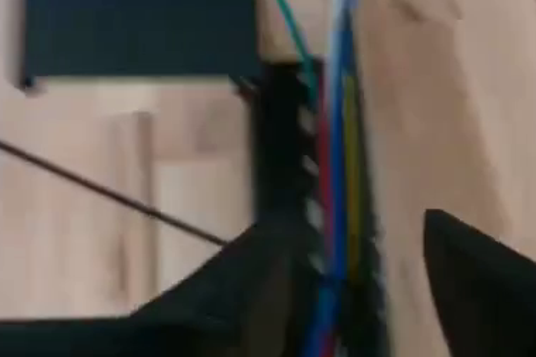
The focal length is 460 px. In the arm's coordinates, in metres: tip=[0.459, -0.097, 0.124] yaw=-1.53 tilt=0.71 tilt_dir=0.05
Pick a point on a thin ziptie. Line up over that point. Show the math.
Thin ziptie: pixel (38, 164)
Going straight down, the gripper lands at: (348, 280)
Error right in the image ≈ -0.172 m
Error up in the image ≈ 0.065 m
Image right, in the arm's axes = (cos(yaw), sin(yaw)) = (cos(-1.53), sin(-1.53)) = (0.041, -0.999)
Image up, in the arm's axes = (-sin(yaw), cos(yaw)) = (0.999, 0.041)
Move = error right × image right + error up × image up = -0.172 × (0.041, -0.999) + 0.065 × (0.999, 0.041) = (0.058, 0.174) m
New position = tip + move = (0.459, -0.097) + (0.058, 0.174) = (0.517, 0.077) m
Distance to move = √(0.058² + 0.174²) = 0.183 m
Already lined up (within 0.02 m)? 0.183 ≥ 0.02, so no
